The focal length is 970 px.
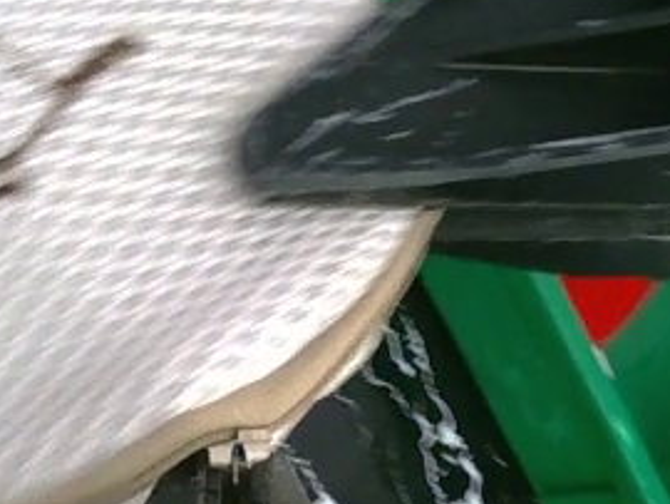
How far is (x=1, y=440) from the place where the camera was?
0.117 meters

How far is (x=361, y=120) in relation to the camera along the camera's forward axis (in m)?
0.152

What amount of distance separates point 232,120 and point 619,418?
22.7cm

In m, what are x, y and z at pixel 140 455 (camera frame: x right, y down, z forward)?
(-0.024, 0.025, 0.118)

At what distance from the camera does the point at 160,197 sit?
14.1cm

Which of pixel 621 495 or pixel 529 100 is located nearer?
pixel 529 100

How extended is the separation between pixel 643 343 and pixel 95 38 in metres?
0.367

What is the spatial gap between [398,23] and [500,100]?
0.020 metres

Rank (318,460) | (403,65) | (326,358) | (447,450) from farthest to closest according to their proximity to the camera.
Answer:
(447,450) > (318,460) > (403,65) > (326,358)

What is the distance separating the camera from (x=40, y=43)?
0.145 metres

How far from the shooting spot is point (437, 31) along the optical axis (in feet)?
0.526

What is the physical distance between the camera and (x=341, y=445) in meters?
0.334

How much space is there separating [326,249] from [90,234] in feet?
0.113

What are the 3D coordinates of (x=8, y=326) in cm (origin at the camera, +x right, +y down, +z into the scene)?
(-4.3, 1.0, 12.3)

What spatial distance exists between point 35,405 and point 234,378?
0.085ft

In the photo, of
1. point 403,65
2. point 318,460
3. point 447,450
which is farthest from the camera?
point 447,450

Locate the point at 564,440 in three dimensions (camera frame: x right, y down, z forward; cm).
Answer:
(8.4, 7.0, 35.8)

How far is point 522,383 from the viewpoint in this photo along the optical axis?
36.0 cm

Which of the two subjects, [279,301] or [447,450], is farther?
[447,450]

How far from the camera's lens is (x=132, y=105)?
0.147 metres

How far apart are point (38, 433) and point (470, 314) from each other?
0.262 metres

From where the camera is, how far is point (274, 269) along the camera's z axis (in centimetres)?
13.9

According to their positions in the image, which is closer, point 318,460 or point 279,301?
point 279,301
